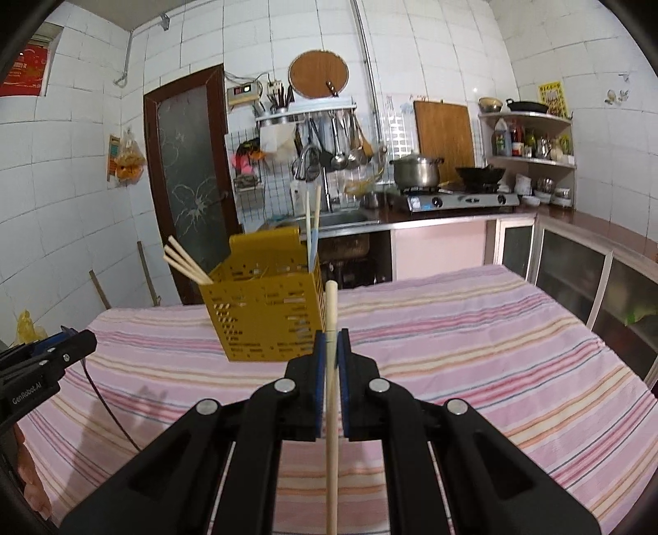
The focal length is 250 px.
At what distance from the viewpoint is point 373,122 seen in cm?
137.0

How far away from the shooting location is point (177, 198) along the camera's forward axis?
1474 mm

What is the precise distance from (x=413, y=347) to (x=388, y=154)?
1.41 metres

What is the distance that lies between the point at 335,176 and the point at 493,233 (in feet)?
3.10

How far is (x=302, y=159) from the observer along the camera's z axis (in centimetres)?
134.3

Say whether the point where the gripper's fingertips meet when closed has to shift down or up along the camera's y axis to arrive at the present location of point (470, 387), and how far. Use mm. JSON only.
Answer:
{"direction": "down", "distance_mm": 96}

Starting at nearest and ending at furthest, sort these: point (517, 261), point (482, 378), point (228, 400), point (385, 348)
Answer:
point (482, 378) → point (228, 400) → point (385, 348) → point (517, 261)

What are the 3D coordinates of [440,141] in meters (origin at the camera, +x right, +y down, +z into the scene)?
(0.734, -0.856, 1.415)

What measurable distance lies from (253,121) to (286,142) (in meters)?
0.31

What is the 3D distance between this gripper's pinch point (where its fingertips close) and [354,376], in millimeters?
50

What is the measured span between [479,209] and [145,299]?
2.26 metres

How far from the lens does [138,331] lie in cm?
41.4

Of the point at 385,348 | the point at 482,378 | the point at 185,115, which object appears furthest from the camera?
the point at 185,115

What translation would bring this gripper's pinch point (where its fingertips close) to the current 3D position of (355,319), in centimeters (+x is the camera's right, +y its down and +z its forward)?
(3.9, 4.2, 26.8)

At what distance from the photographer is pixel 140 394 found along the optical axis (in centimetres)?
26.0

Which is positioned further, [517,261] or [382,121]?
[382,121]

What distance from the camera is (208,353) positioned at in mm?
354

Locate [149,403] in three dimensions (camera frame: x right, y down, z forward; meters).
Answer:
(-0.250, 0.184, 0.247)

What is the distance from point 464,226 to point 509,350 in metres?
1.01

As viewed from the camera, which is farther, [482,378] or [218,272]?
[218,272]

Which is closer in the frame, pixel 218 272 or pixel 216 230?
pixel 218 272

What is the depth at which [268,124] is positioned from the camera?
126.0cm

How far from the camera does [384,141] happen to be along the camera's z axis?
140.0 cm

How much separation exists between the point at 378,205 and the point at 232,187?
915 mm

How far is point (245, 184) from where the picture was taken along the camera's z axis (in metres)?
1.30

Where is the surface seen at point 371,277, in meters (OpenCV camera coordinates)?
(0.241, 0.045, 1.476)

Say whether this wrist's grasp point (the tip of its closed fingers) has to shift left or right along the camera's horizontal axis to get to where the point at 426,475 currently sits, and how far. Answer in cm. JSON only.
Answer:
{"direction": "right", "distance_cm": 2.0}
